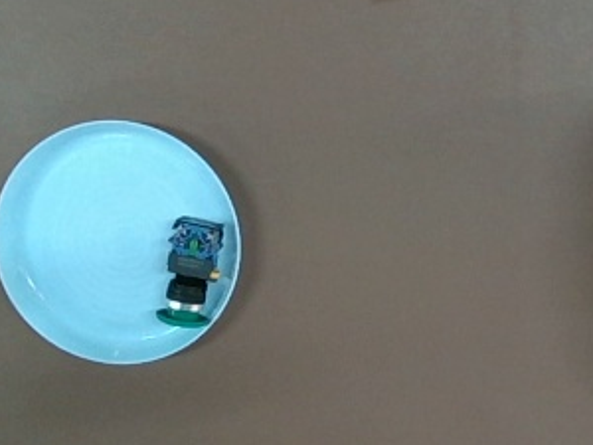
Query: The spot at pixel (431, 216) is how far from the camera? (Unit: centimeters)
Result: 57.6 cm
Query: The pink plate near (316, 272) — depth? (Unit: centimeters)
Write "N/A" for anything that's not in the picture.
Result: N/A
